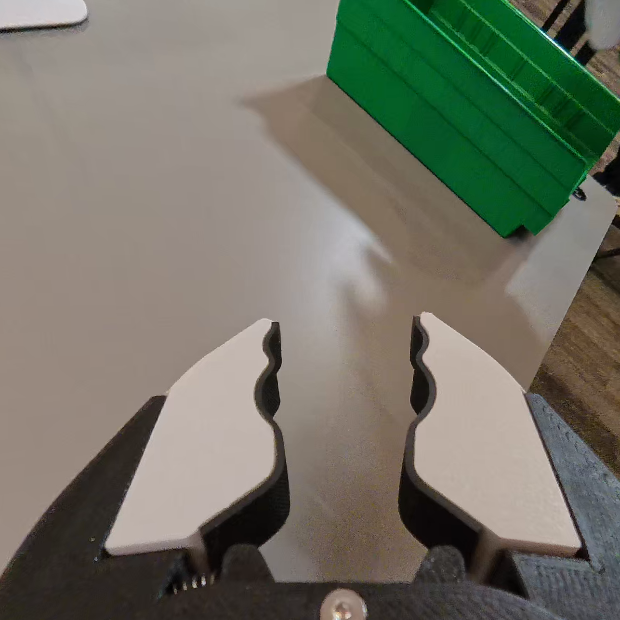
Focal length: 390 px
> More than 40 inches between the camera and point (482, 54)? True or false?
False
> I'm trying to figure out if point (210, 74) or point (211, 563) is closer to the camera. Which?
point (211, 563)
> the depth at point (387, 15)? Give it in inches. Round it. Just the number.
15
